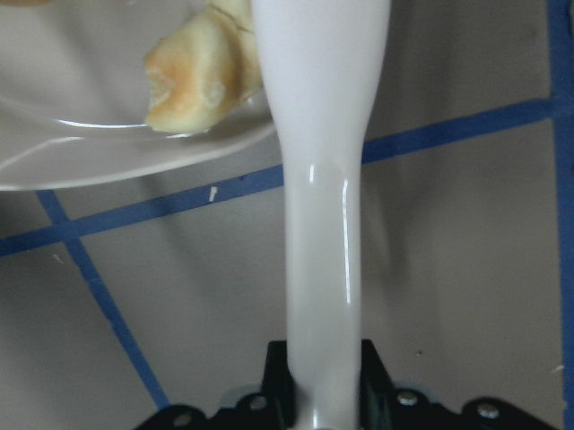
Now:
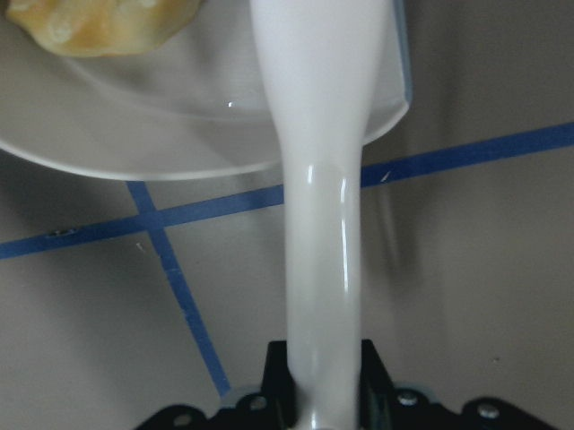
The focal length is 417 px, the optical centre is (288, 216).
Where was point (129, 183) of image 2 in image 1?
[39, 193]
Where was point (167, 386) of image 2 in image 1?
[101, 399]
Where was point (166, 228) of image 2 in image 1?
[82, 238]
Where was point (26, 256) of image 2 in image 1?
out of view
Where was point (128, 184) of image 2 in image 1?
[38, 195]
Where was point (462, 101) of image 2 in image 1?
hidden
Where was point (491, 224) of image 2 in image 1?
[400, 218]
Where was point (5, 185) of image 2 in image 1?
out of view
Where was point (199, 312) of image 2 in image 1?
[125, 321]
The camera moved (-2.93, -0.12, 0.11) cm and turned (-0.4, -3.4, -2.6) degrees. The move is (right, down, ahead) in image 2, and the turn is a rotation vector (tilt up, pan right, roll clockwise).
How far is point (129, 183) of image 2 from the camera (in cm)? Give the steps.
Same point in image 1: (39, 193)
Lens distortion: small
Without the rotation = (39, 193) rotated by (0.4, 3.4, 2.6) degrees = (73, 181)
Disparity in x = 73 − 129 = -56 px
Pixels from centre = 73 − 288 = -215 px
Depth = (focal length × move right − pixels from centre × move ahead) / disparity = (417 × (-2.93) − (-215) × 0.11) / (-56) = (-1221.81 − (-23.65)) / (-56) = -1198.16 / (-56) = 21.4 cm
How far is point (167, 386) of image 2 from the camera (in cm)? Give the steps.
Same point in image 1: (101, 399)
Lens distortion: small
Without the rotation = (101, 399) rotated by (0.4, 3.4, 2.6) degrees = (123, 383)
Disparity in x = 123 − 167 = -44 px
Pixels from centre = 123 − 288 = -165 px
Depth = (focal length × move right − pixels from centre × move ahead) / disparity = (417 × (-2.93) − (-165) × 0.11) / (-44) = (-1221.81 − (-18.15)) / (-44) = -1203.66 / (-44) = 27.4 cm
